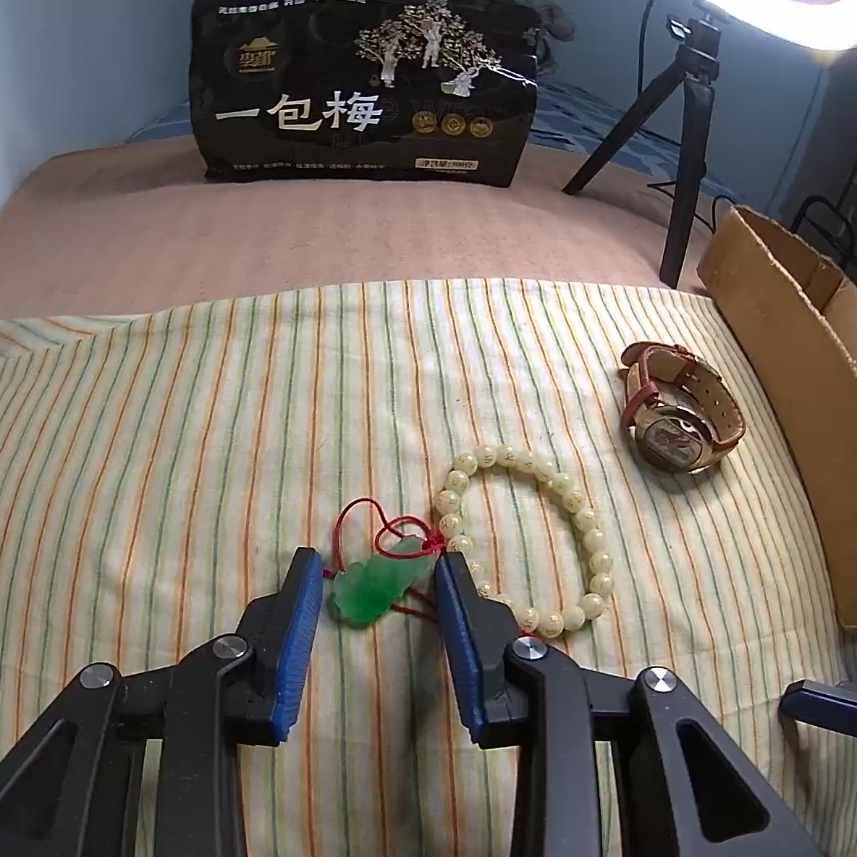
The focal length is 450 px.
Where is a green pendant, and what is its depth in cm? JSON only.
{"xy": [367, 589], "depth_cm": 11.5}
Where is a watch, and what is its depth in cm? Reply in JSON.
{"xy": [681, 416], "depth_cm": 13.3}
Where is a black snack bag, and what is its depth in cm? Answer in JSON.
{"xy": [383, 86], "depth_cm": 21.8}
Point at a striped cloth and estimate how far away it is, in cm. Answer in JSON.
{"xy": [57, 494], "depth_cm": 12.2}
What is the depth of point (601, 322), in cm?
18.7
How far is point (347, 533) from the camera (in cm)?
12.5
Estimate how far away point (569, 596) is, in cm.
11.7
